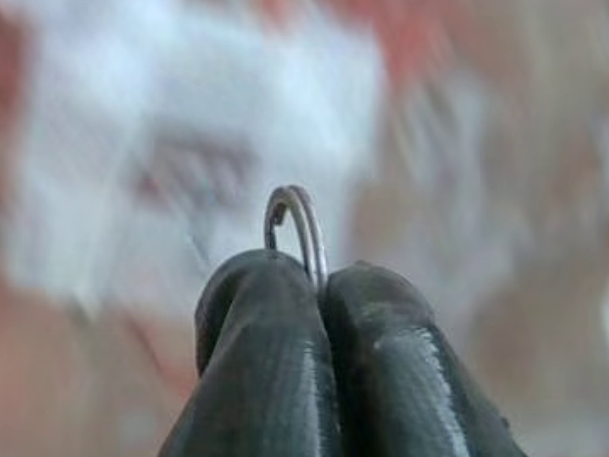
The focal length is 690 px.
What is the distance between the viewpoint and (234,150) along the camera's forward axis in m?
0.21

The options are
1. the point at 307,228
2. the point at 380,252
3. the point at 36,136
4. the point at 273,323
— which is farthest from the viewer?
the point at 380,252

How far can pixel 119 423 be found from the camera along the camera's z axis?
0.721 ft

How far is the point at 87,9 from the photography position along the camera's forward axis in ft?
0.60

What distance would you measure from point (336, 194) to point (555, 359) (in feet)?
0.40

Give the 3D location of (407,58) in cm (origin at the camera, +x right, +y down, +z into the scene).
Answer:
(3.2, -5.3, 21.9)

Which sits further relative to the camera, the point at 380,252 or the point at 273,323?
the point at 380,252

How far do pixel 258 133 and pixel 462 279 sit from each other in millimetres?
94

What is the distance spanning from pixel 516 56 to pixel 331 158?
72mm

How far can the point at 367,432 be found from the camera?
62 millimetres

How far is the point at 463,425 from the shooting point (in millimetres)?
61

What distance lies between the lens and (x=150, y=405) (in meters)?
0.22

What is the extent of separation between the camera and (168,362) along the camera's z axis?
0.22 metres

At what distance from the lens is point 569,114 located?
0.25 meters

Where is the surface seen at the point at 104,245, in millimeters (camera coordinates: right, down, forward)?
(-60, 5, 202)

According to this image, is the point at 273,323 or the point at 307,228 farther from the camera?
the point at 307,228

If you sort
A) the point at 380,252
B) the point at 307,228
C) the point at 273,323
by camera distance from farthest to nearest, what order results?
1. the point at 380,252
2. the point at 307,228
3. the point at 273,323

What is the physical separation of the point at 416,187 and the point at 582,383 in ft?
0.40

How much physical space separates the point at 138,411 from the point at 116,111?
9.7 cm

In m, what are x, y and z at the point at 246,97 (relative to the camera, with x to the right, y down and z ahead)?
(-0.018, -0.039, 0.205)

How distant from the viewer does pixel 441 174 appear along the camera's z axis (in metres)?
0.23

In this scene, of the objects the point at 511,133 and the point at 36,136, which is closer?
the point at 36,136
